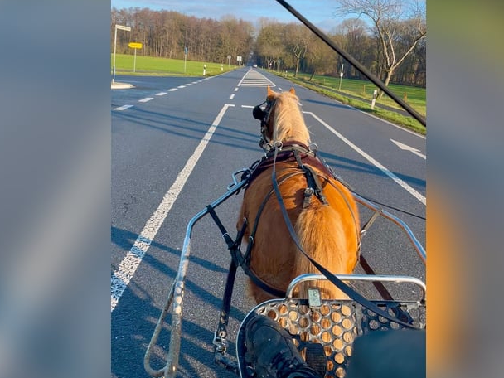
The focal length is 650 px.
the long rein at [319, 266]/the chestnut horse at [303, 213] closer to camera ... long rein
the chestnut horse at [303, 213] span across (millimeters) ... 598
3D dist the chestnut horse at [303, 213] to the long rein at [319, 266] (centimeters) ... 59.3
